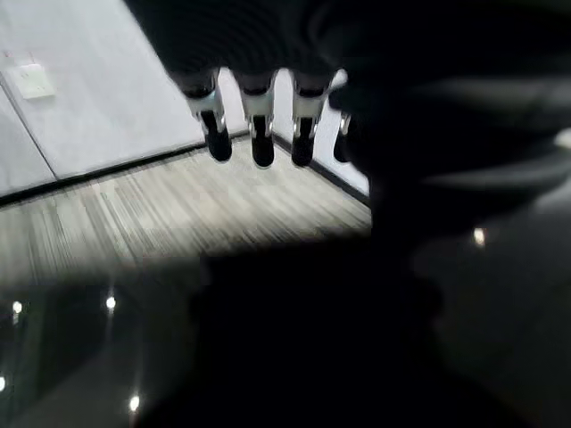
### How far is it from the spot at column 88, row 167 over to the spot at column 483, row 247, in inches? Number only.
41.9

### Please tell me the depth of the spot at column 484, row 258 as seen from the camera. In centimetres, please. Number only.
11.9

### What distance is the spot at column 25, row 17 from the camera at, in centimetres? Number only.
60.7

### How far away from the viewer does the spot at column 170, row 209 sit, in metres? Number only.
0.923

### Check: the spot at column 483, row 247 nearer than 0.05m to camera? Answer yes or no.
no

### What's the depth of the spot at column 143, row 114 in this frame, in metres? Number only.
0.890

